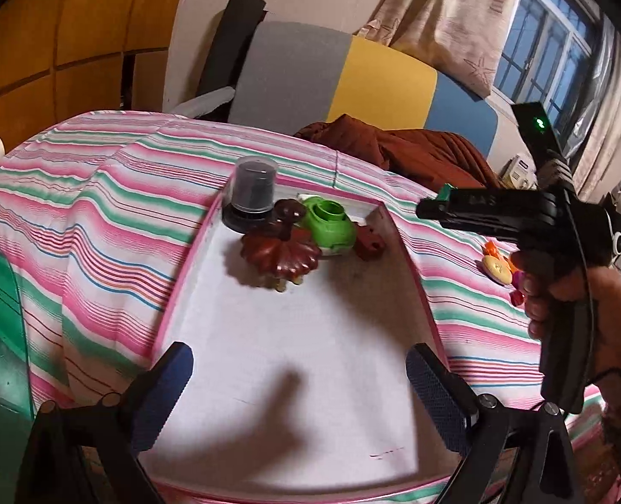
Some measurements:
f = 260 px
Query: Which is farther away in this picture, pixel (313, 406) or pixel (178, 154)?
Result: pixel (178, 154)
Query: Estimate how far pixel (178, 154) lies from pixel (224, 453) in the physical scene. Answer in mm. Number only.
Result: 389
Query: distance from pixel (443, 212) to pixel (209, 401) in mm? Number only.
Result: 229
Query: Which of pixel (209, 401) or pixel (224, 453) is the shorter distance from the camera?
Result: pixel (224, 453)
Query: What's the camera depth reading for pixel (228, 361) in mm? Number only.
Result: 155
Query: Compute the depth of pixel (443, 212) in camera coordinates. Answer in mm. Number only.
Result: 206
